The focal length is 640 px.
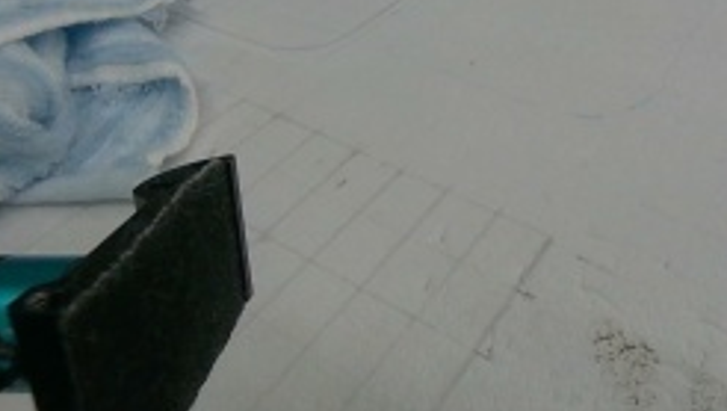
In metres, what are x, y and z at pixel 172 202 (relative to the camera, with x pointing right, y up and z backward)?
(-0.023, 0.001, -0.083)

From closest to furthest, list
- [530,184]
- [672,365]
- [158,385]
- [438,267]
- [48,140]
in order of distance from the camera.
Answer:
1. [158,385]
2. [672,365]
3. [438,267]
4. [530,184]
5. [48,140]

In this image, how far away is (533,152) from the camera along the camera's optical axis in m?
0.227

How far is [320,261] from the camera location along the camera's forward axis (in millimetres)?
202

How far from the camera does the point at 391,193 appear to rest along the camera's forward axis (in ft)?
0.720

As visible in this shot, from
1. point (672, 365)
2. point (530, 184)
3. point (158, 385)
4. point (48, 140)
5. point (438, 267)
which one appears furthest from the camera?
point (48, 140)

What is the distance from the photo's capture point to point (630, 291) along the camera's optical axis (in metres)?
0.182

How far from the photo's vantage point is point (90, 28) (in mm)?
285

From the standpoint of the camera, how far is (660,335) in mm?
170

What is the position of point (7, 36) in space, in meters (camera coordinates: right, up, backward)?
(-0.122, 0.059, -0.238)

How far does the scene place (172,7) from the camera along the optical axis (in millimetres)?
323

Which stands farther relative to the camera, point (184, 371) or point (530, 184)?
point (530, 184)

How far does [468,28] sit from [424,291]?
0.149 metres

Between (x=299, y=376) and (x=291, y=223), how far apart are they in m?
0.056

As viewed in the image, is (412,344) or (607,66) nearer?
(412,344)

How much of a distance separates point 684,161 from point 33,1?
0.821 feet

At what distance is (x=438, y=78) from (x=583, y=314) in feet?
0.408

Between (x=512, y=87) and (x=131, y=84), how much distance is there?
0.507 ft

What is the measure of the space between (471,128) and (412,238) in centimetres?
5.9

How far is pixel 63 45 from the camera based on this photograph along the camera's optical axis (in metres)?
0.270

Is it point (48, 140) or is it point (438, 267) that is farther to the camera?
point (48, 140)

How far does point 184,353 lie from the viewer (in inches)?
3.27

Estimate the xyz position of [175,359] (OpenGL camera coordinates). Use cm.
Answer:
(-2.2, -1.8, -8.1)
